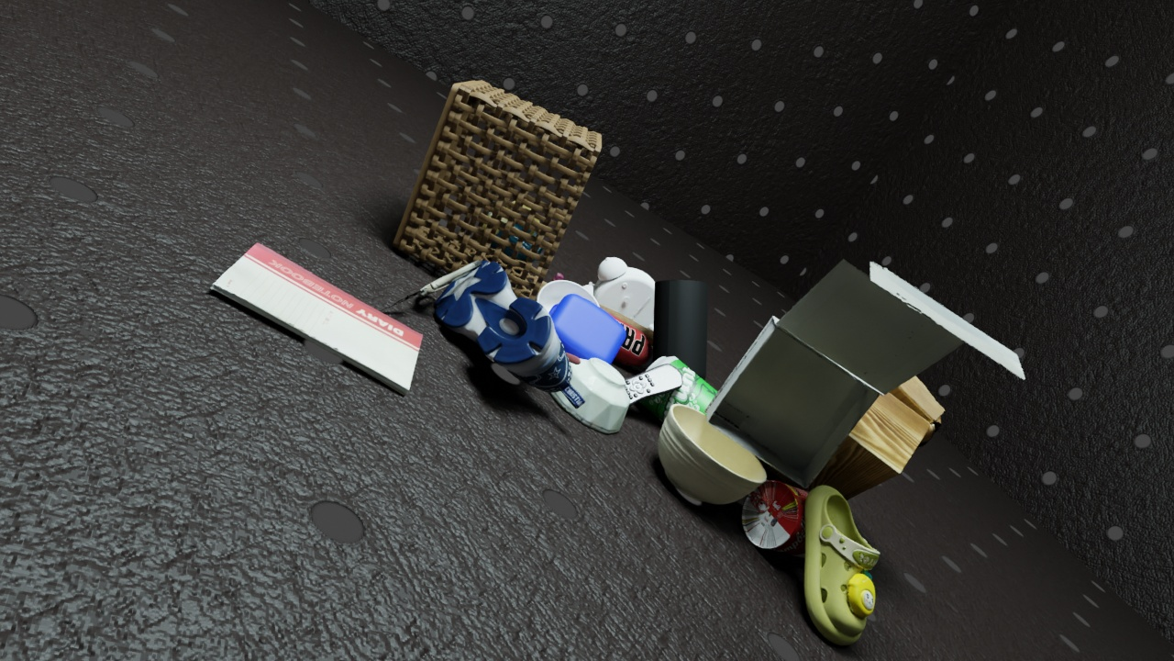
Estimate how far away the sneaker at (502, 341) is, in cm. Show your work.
Edge pixels: (443, 277), (583, 403)
True size parallel to the image plane ≈ 23.9 cm
Size in pixels = √((583 - 443)² + (403 - 277)²) = 188 px
Focal length ≈ 840 px
Depth = focal length · true size / size in pixels = 840 · 23.9 / 188 = 106.8 cm
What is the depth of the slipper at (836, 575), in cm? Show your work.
Edge pixels: (836, 490), (833, 644)
True size parallel to the image plane ≈ 18.1 cm
Size in pixels = √((836 - 833)² + (644 - 490)²) = 154 px
Depth = focal length · true size / size in pixels = 840 · 18.1 / 154 = 98.7 cm
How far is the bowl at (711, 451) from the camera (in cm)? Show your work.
Edge pixels: (669, 408), (763, 482)
True size parallel to the image plane ≈ 15.5 cm
Size in pixels = √((763 - 669)² + (482 - 408)²) = 120 px
Depth = focal length · true size / size in pixels = 840 · 15.5 / 120 = 108.5 cm
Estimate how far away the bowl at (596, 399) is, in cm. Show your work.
Edge pixels: (570, 365), (630, 404)
True size parallel to the image plane ≈ 9.5 cm
Size in pixels = √((630 - 570)² + (404 - 365)²) = 72 px
Depth = focal length · true size / size in pixels = 840 · 9.5 / 72 = 110.8 cm
